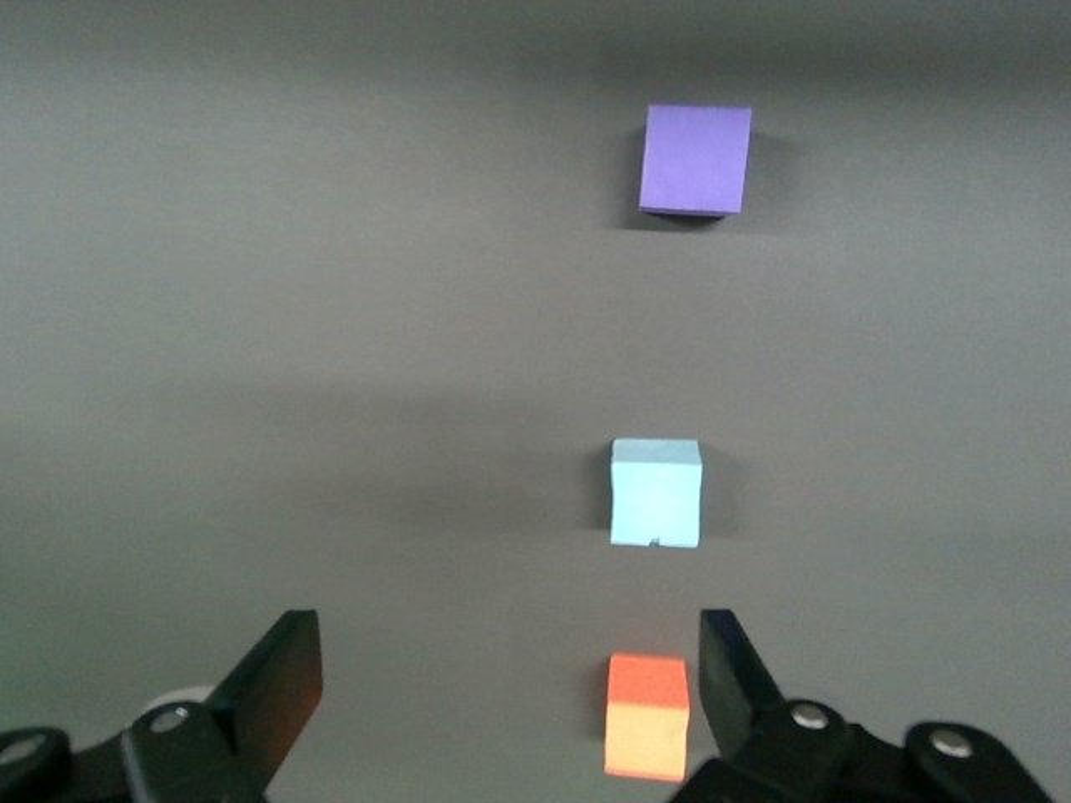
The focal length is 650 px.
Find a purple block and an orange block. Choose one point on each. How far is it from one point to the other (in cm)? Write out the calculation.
Purple block: pixel (696, 143), depth ≈ 39.3 cm
Orange block: pixel (648, 685), depth ≈ 50.6 cm
Difference across the image ≈ 38.0 cm
Depth difference = 50.6 - 39.3 = 11.3 cm
Distance = √(difference across the image² + depth difference²) = √(38.0² + 11.3²) = 39.6 cm
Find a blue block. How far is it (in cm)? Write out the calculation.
Location: (656, 475)
Edge pixels: (656, 440), (656, 544)
Size in the image = 544 - 440 = 104 px
Actual size ≈ 7.6 cm
Depth = focal length · actual size / size in the image = 650 · 7.6 / 104 = 47.5 cm
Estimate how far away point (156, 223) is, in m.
0.513
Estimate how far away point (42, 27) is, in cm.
49.2
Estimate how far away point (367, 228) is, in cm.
49.0
